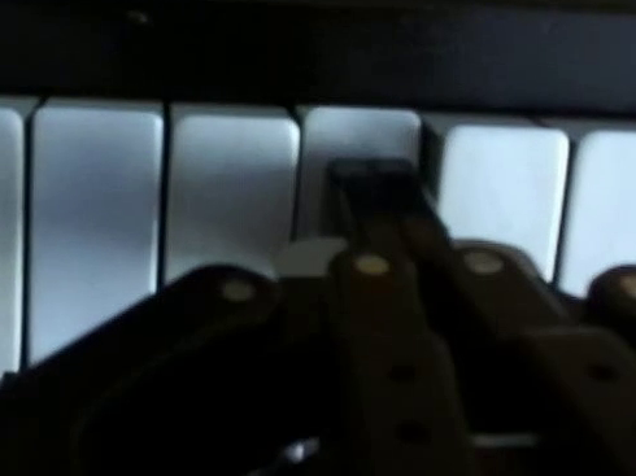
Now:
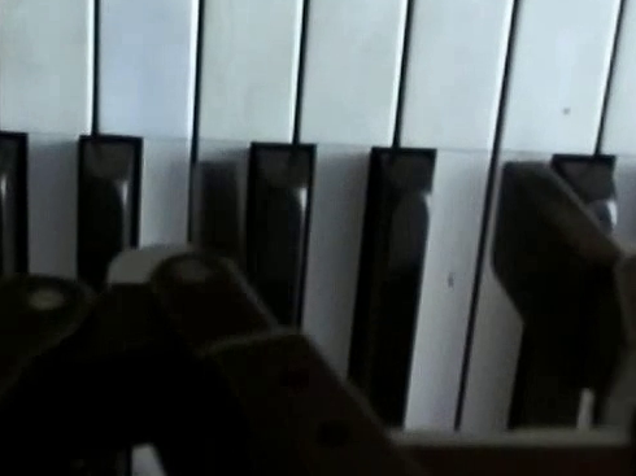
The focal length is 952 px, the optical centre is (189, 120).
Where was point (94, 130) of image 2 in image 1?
[23, 364]
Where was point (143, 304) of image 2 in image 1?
on the gripper
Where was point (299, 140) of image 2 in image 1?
hidden
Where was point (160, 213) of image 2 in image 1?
hidden
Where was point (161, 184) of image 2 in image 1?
hidden
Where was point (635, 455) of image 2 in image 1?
on the gripper
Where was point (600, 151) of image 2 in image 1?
out of view
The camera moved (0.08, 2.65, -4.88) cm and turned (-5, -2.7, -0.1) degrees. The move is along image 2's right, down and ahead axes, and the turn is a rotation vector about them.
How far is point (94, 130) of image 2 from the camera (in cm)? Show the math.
Same point in image 1: (23, 364)
Lens distortion: small
Corrected for the turn = (23, 364) rotated by (5, 2.7, 0.1) degrees = (71, 276)
Disparity in y = 276 - 130 = 146 px
Pixels from centre = 276 - 120 = 156 px
Depth = (focal length * move down - pixels from centre * move ahead) / disparity = (952 * 2.65 - 156 * (-4.88)) / 146 = (2522.8 - (-761.28)) / 146 = 3284.08 / 146 = 22.5 cm
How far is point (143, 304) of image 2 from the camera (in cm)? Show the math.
Same point in image 1: it moves with the camera, so can't triangulate
Estimated depth ~ 12.5 cm
